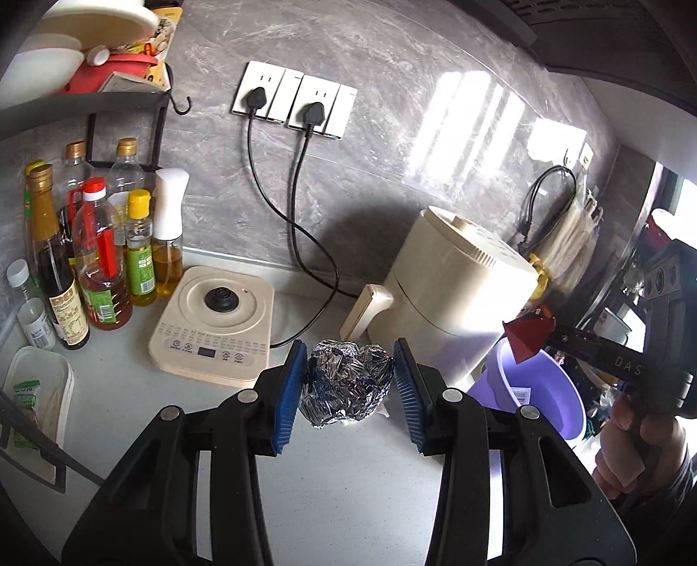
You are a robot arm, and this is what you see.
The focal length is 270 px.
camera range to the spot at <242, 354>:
0.330 meters.
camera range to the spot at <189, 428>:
0.062 meters.
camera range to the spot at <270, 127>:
0.350 meters.
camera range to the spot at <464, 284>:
0.316 meters.
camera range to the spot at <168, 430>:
0.055 meters.
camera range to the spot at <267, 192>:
0.411 meters.
